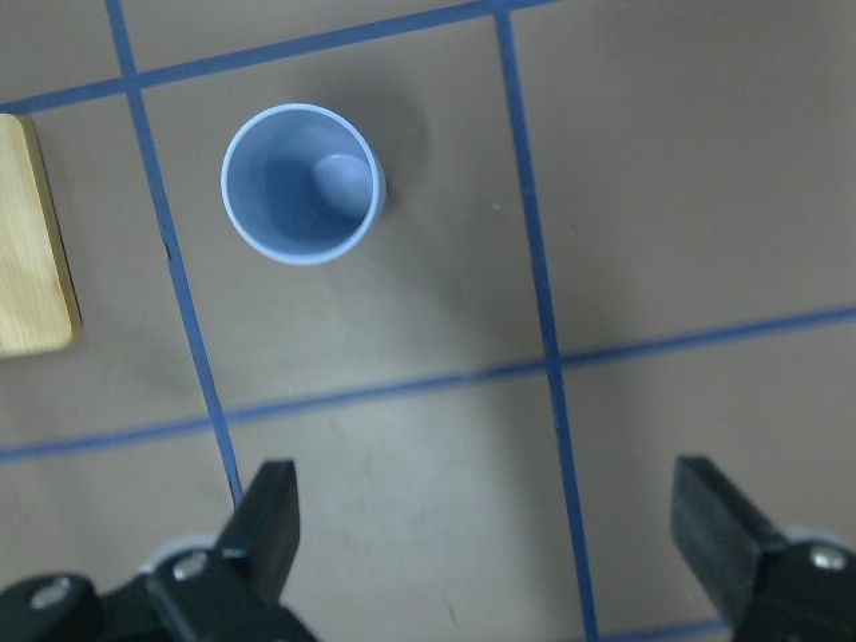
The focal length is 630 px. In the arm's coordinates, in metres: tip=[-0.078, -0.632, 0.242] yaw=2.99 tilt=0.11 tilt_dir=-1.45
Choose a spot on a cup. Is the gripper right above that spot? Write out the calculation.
Cup: pixel (301, 177)
Where the gripper would land: (477, 338)
Error right in the image ≈ -0.110 m
Error up in the image ≈ 0.107 m
Image right, in the arm's axes = (cos(yaw), sin(yaw)) = (cos(2.99), sin(2.99)) = (-0.989, 0.151)
Image up, in the arm's axes = (-sin(yaw), cos(yaw)) = (-0.151, -0.989)
Move = error right × image right + error up × image up = -0.110 × (-0.989, 0.151) + 0.107 × (-0.151, -0.989) = (0.093, -0.122) m
New position = tip + move = (-0.078, -0.632) + (0.093, -0.122) = (0.015, -0.754) m
Length of the move = √(0.093² + (-0.122)²) = 0.153 m
Lined up (within 0.02 m)? 0.153 ≥ 0.02, so no
